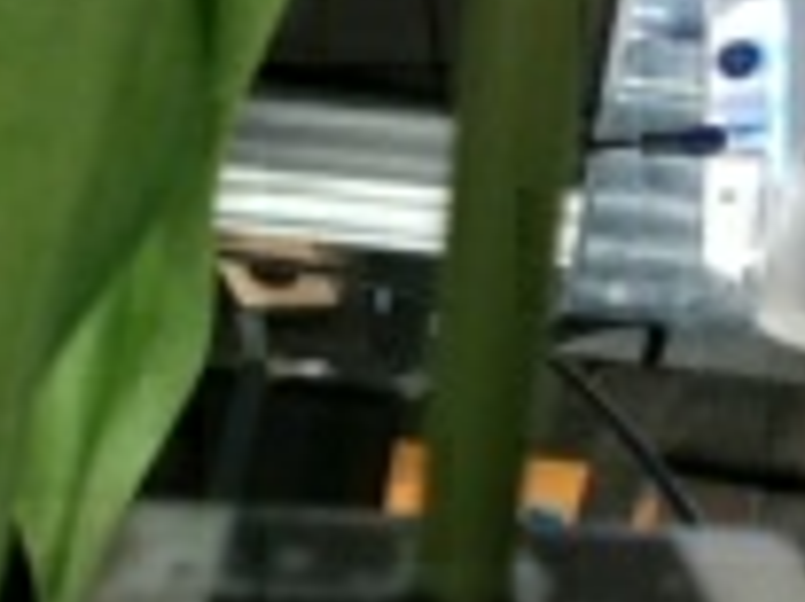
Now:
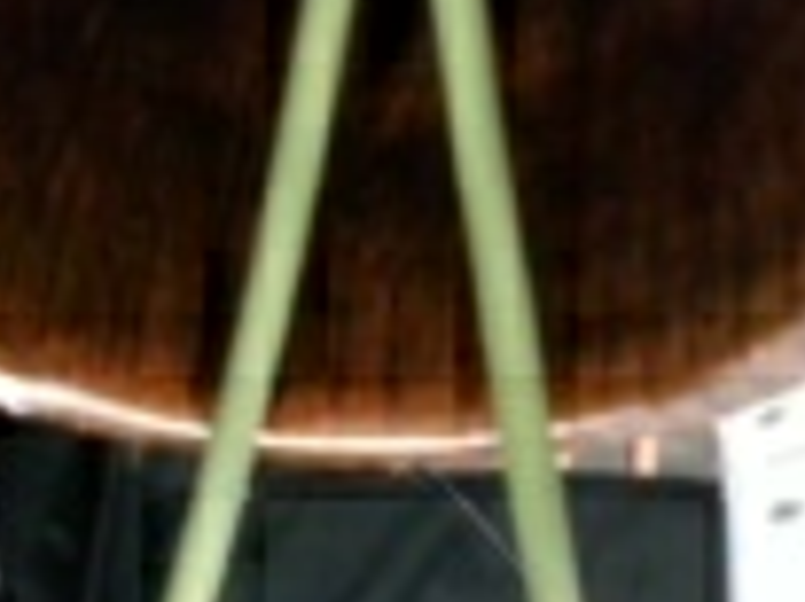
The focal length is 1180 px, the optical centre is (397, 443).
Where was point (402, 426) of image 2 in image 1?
out of view
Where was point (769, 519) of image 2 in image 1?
out of view
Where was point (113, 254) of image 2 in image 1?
out of view
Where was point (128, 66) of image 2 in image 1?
out of view
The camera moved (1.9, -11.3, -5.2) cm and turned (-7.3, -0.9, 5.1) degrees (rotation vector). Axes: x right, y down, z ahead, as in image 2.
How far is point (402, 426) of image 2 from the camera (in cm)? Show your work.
Match in image 1: out of view, so can't triangulate
Depth: about 11.0 cm
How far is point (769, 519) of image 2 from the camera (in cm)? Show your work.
Match in image 1: out of view, so can't triangulate
Depth: about 39.1 cm
